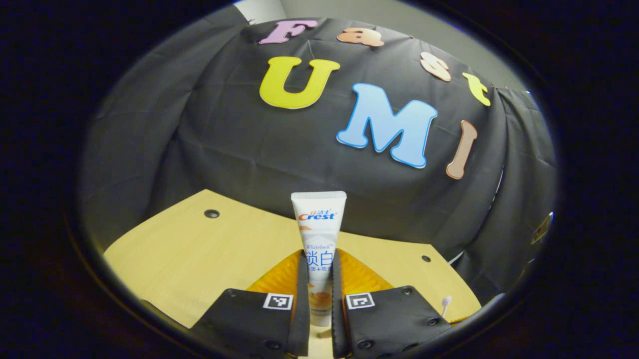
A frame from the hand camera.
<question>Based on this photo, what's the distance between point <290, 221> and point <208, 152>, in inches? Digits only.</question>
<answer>20</answer>
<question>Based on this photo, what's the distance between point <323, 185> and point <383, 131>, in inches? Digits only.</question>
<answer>13</answer>
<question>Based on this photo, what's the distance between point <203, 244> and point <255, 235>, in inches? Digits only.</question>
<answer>7</answer>
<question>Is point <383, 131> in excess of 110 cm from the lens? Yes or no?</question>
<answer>no</answer>
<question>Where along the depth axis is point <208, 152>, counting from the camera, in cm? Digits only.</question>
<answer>58</answer>
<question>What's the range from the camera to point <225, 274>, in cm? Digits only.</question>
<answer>28</answer>
